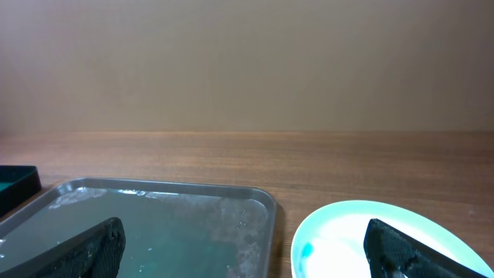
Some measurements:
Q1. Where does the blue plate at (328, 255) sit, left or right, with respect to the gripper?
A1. right

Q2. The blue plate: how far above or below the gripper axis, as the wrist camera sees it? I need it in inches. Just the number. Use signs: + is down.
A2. 6.6

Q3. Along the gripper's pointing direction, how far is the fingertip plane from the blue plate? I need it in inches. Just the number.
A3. 5.2

